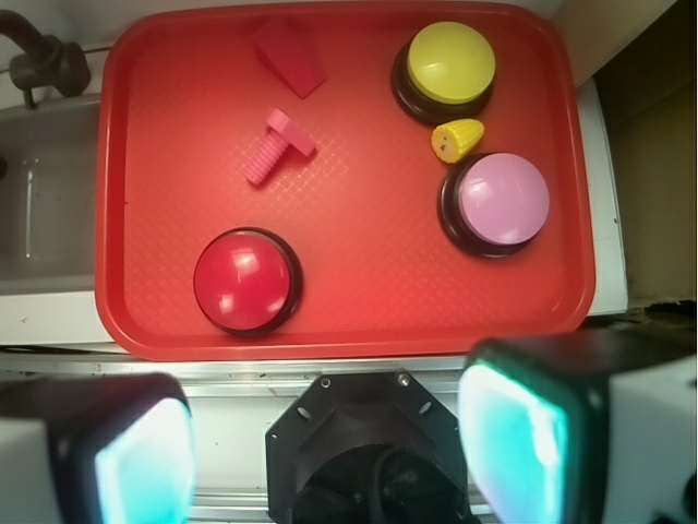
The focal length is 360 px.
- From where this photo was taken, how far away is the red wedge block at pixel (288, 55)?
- 11.8 in
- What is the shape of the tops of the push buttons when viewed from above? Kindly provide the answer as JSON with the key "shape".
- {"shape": "round"}
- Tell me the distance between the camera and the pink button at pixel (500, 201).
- 10.7 in
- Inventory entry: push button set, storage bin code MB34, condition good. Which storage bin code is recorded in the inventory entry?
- MB34
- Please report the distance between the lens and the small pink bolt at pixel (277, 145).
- 11.2 in
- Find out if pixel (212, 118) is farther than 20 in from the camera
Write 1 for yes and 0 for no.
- 0
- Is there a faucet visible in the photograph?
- Yes, there is.
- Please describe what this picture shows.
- A tray viewed from above holds several dome-topped push buttons, a toy bolt, a wedge-shaped piece and a small yellow corn-like object, with parts of a gripper visible at the bottom edge.
